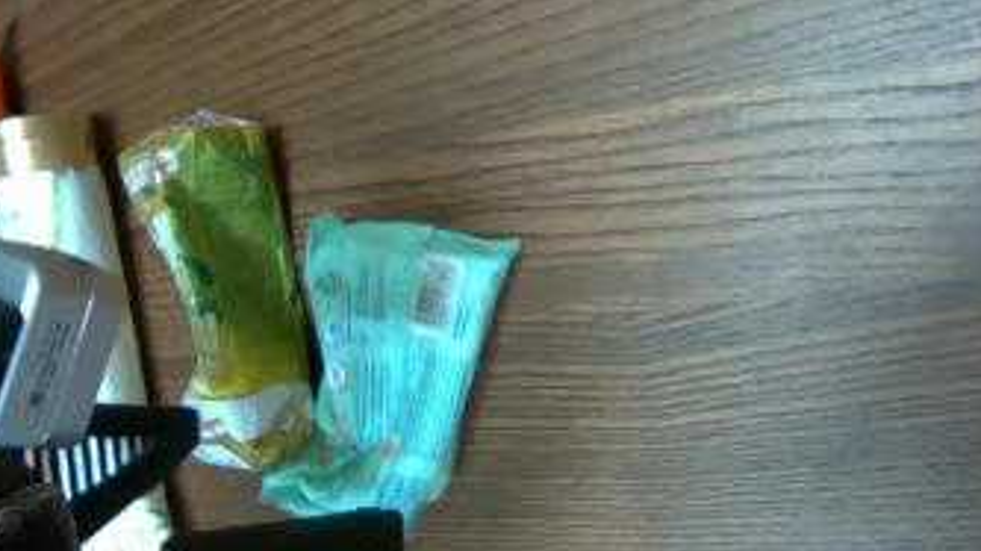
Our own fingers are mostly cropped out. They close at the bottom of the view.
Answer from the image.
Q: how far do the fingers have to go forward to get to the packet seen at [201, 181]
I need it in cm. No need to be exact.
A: 27
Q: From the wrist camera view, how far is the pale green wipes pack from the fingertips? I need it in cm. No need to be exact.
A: 27
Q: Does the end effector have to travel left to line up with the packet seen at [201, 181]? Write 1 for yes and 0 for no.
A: 1
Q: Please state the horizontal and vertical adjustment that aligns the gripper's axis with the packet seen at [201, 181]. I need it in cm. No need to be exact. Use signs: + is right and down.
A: [-13, 8]
